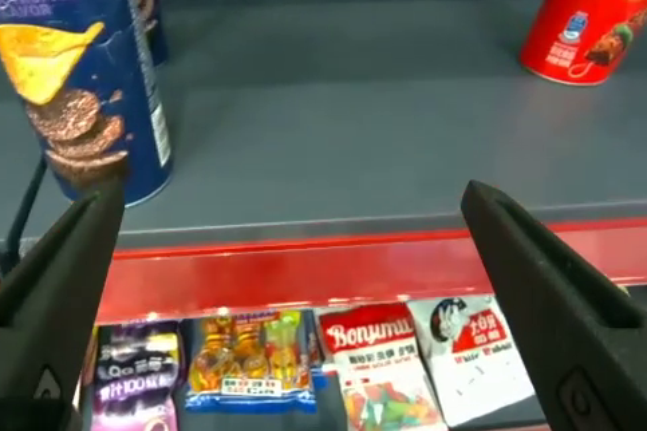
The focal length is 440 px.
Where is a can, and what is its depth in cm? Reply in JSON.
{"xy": [63, 16], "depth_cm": 16.7}
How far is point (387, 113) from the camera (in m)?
0.300
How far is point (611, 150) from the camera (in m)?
0.274
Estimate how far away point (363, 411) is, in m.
0.540
